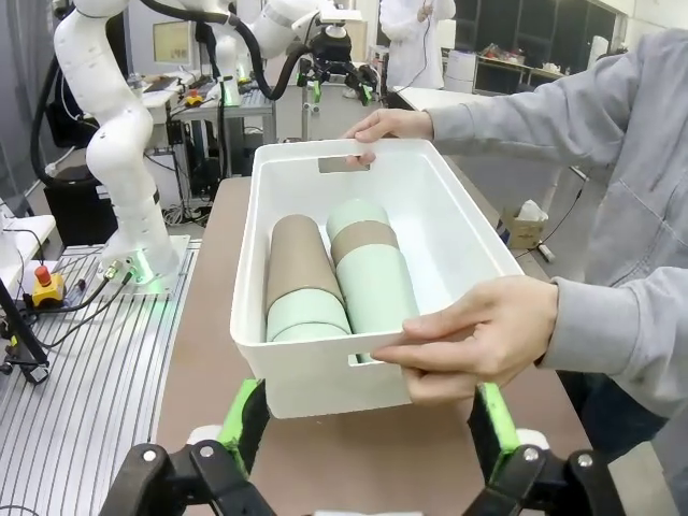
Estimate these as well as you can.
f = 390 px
<question>What distance separates point (105, 88) from the camera? Tell me briefly.</question>
<answer>Roughly 60.2 centimeters from the viewpoint.</answer>
<question>camera to point (139, 129) distance pls
Tell me briefly.</question>
<answer>About 69.4 centimeters.</answer>
<question>what is distance of point (25, 185) to the camera
Tell me briefly.</question>
<answer>The depth is 341.6 centimeters.</answer>
<question>closest to cam between point (621, 323) and point (402, 139)? Tell me briefly.</question>
<answer>Point (621, 323), by the look of it.</answer>
<question>How far would I have to move to get from point (402, 139) to point (139, 129) in a straight line? Tell me briefly.</question>
<answer>I get 54.5 centimeters.</answer>
<question>I want to know how far point (119, 439) is from the camera. Tell me briefly.</question>
<answer>Estimated at 56.2 centimeters.</answer>
<question>I'm wondering how far point (49, 191) is from point (621, 323). Tell me briefly.</question>
<answer>roughly 267.3 centimeters</answer>
<question>Estimate depth: point (49, 191). Tell me briefly.</question>
<answer>About 187.3 centimeters.</answer>
